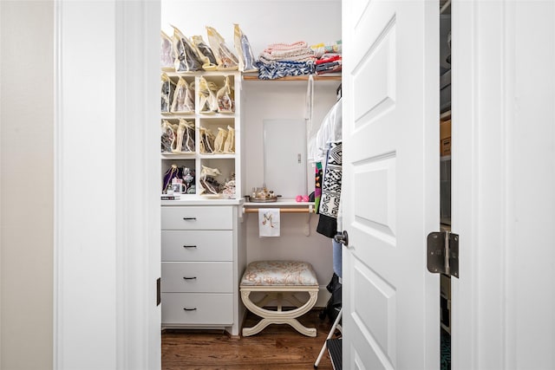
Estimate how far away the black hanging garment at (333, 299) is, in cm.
242.6
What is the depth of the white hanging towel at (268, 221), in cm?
238.9
